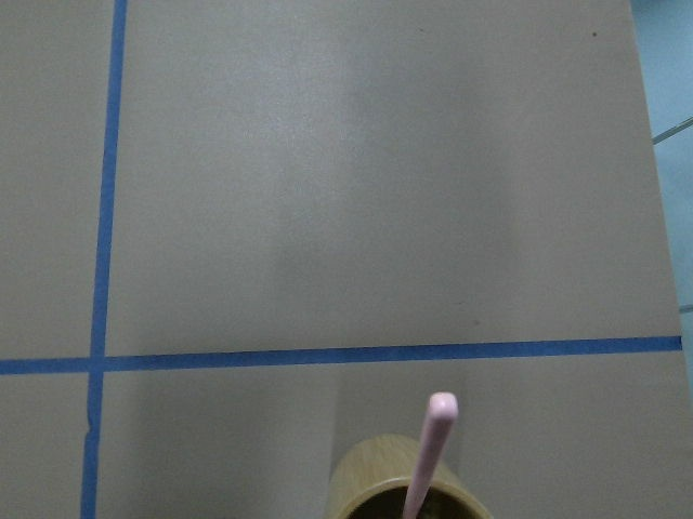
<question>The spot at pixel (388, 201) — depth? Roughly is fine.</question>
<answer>36 cm.</answer>
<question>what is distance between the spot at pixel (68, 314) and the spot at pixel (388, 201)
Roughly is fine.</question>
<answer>24 cm.</answer>
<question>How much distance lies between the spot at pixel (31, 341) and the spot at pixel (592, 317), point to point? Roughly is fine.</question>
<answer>39 cm.</answer>
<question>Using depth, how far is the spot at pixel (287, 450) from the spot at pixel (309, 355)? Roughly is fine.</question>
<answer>6 cm.</answer>
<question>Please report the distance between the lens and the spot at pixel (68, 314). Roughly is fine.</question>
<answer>35 cm.</answer>
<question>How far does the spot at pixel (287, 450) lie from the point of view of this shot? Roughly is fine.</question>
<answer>33 cm.</answer>
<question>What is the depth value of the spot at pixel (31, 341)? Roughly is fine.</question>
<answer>34 cm.</answer>
